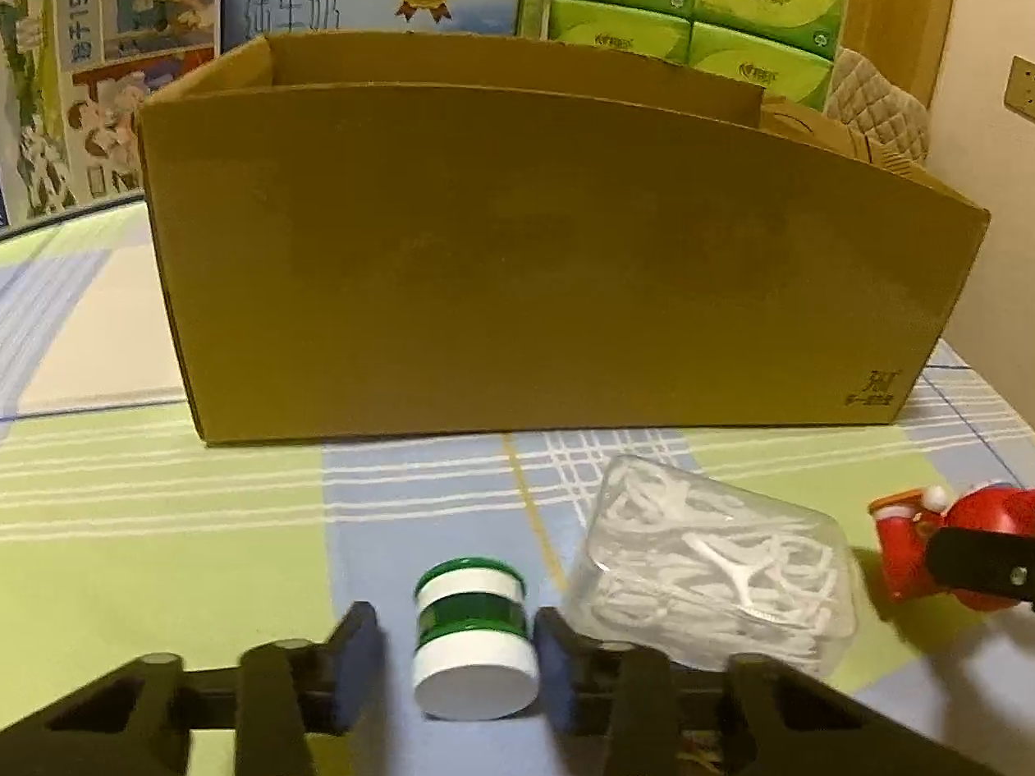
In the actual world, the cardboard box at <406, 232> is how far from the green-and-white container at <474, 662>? 12 centimeters
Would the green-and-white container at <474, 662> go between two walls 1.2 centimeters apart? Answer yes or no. no
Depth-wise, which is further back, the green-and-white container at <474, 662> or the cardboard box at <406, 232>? the cardboard box
